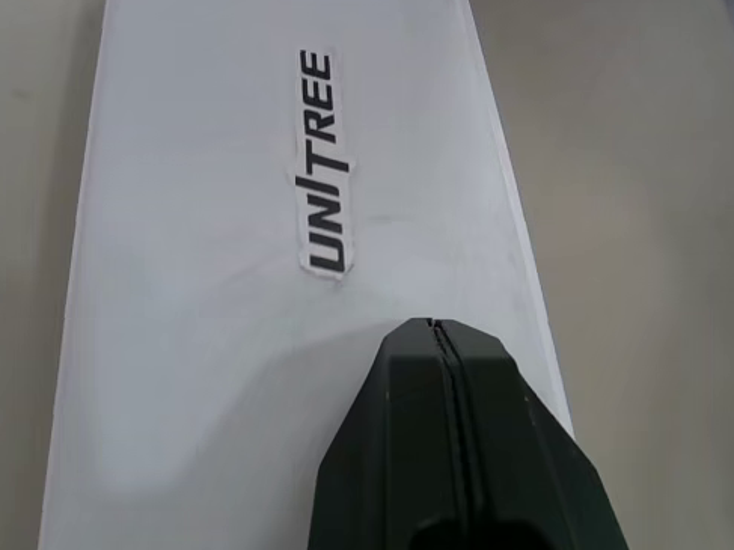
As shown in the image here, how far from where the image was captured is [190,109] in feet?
0.344

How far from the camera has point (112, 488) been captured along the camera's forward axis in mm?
78

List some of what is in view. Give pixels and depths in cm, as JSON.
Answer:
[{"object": "lid", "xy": [226, 232], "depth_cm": 9.8}]

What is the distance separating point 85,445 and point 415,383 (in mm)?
46

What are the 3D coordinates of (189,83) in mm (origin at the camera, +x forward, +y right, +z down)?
(106, -31, -34)

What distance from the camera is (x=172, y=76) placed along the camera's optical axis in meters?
0.106

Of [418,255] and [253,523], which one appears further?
[418,255]

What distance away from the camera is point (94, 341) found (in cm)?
8.6

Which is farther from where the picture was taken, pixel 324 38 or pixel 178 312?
pixel 324 38

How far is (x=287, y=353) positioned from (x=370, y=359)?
0.043 feet

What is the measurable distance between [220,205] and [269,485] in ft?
0.151

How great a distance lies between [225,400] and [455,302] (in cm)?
4.2

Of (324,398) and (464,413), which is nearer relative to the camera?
(464,413)

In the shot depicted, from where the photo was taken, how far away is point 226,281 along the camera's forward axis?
0.311ft

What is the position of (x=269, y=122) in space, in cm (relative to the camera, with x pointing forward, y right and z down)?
(10.9, -1.8, -2.8)

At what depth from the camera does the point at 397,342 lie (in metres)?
0.086

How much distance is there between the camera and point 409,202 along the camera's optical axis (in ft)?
0.366

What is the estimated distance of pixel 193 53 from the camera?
109mm
